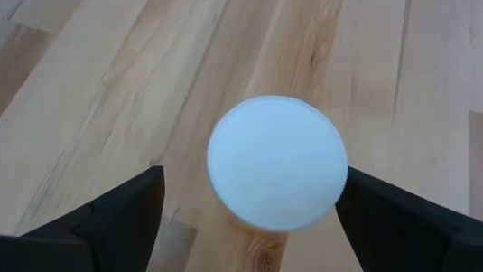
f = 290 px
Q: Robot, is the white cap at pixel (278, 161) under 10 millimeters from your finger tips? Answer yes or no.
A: No
